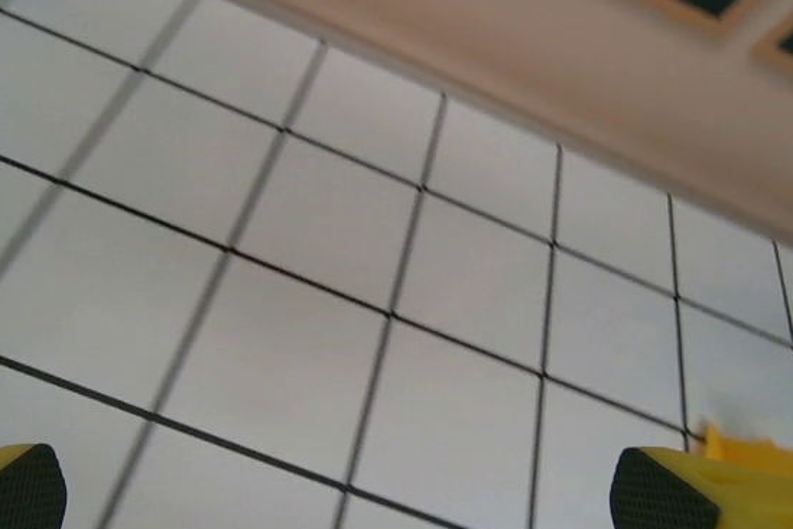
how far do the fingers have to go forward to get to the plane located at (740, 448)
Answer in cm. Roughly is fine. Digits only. 19
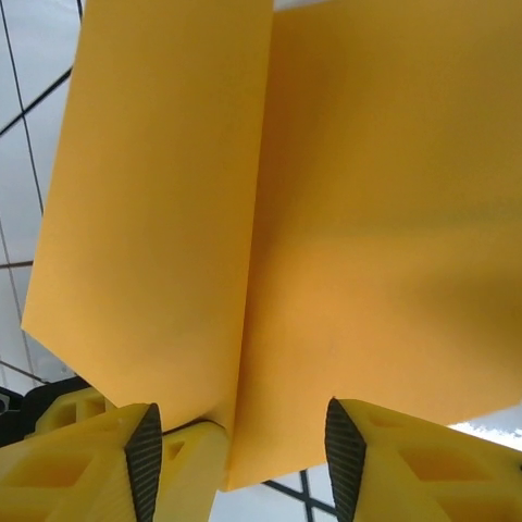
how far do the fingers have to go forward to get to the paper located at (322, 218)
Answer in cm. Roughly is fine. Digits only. 6
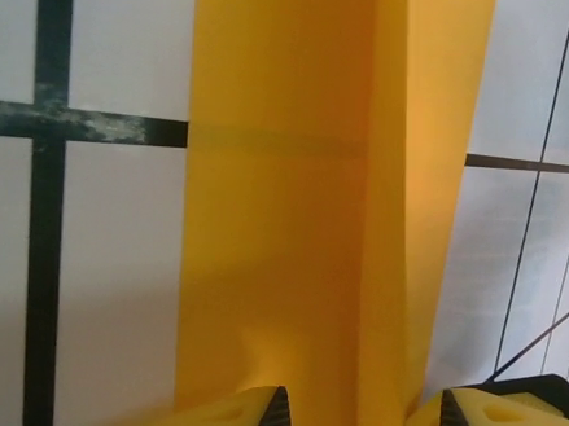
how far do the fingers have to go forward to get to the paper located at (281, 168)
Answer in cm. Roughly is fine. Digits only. 2
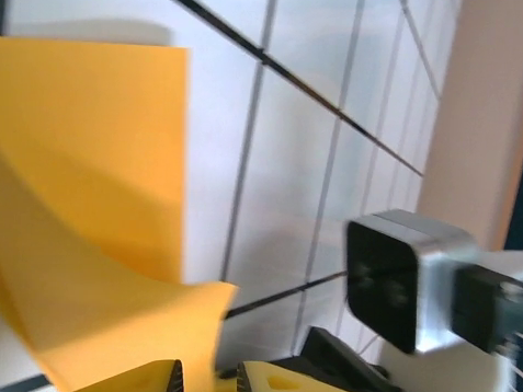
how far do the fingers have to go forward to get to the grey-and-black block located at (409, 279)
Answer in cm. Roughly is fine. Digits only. 5
